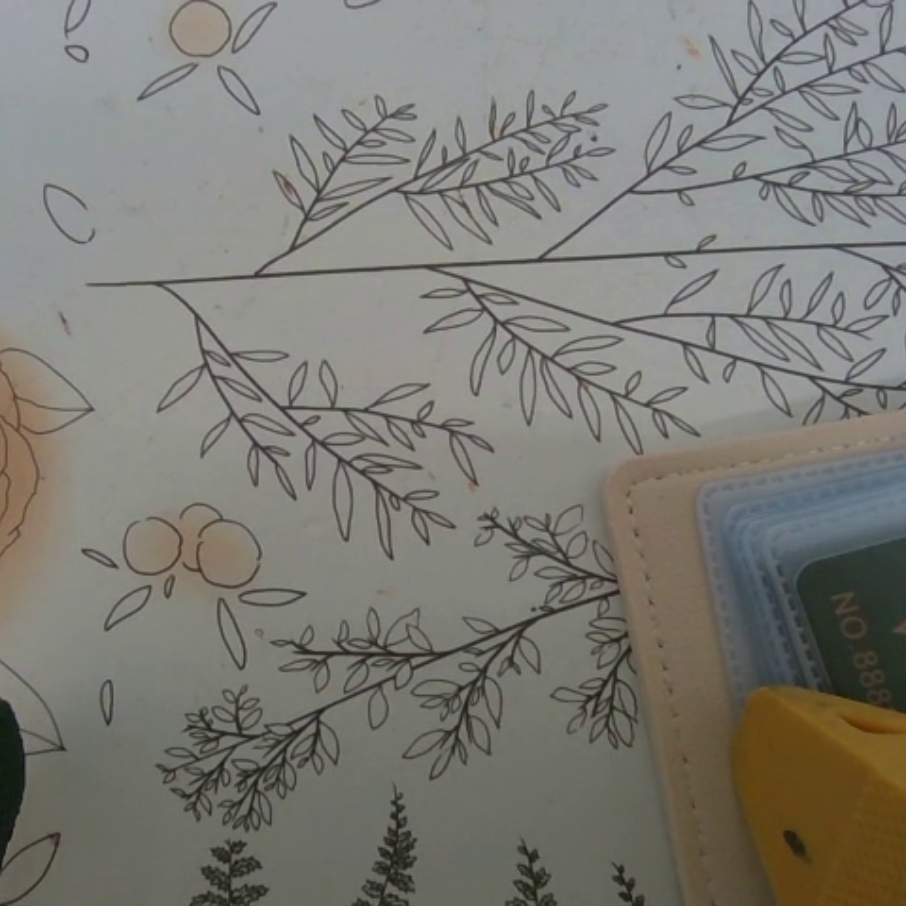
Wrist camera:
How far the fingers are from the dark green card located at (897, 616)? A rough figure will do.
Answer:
7 centimeters.
